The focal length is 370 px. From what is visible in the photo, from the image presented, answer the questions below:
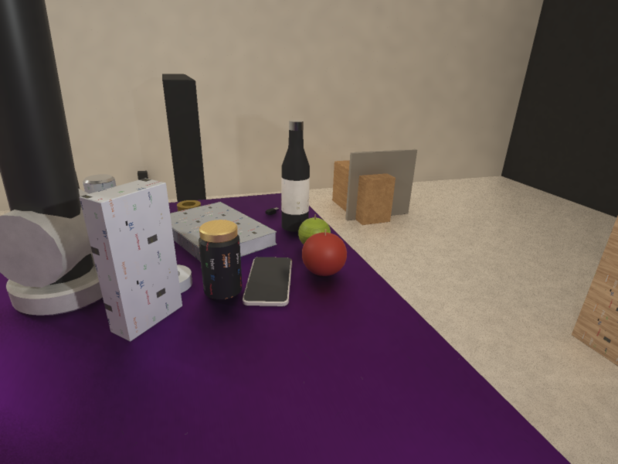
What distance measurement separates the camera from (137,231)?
0.461 metres

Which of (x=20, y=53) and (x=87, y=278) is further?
(x=87, y=278)

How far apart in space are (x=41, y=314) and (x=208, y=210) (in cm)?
38.7

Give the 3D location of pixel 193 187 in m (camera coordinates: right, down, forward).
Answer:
(-0.575, -0.221, 1.866)

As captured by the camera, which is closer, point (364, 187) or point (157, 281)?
point (157, 281)

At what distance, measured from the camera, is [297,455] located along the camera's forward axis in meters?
0.352

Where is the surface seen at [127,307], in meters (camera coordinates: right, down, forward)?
(-0.228, 0.095, 0.472)

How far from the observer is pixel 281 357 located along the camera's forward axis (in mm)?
469

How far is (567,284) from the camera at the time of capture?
2287 millimetres

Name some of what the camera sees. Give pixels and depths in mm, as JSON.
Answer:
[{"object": "box", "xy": [134, 254], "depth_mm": 463}, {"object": "jar", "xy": [220, 259], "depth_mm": 543}, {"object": "phone", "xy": [268, 282], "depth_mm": 613}, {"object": "bottle", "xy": [295, 179], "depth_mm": 774}]

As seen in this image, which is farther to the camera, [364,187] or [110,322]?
[364,187]

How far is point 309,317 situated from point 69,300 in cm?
34.2

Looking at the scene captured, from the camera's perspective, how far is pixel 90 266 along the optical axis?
58.3 centimetres

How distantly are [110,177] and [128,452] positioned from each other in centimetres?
50.4

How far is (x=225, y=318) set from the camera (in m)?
0.538

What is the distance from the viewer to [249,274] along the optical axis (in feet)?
2.091

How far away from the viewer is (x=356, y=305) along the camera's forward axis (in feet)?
1.890

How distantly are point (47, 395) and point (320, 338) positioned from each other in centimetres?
31.7
